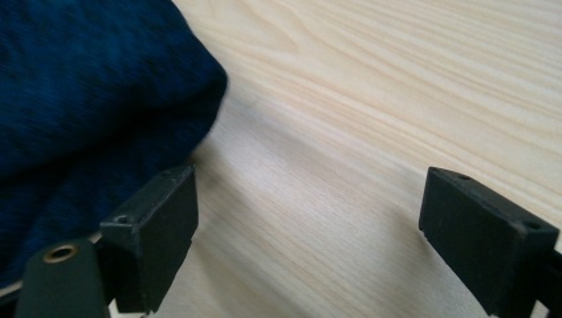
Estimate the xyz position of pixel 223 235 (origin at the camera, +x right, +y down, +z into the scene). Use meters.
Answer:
(-0.021, 0.028, 0.106)

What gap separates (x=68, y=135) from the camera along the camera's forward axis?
8.4cm

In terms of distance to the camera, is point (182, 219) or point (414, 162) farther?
point (414, 162)

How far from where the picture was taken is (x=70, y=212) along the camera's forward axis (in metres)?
0.09

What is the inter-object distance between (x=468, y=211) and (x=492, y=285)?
0.055 ft

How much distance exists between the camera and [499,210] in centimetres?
6.3

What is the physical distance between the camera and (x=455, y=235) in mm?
75

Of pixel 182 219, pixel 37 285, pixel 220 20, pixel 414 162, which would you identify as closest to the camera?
pixel 37 285

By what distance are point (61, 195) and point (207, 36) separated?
10.8 cm

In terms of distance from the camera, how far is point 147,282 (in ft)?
0.20

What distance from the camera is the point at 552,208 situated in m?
0.11

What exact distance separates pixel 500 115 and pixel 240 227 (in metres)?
0.13

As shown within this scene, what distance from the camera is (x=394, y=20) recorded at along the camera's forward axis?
0.548 feet

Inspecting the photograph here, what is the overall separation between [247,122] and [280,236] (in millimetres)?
53

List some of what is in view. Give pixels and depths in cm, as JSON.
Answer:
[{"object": "garment", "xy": [80, 100], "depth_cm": 8.2}]

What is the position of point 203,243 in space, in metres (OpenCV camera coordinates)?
(-0.028, 0.031, 0.104)

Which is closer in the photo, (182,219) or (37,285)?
(37,285)

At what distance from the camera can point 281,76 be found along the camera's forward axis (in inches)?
5.69
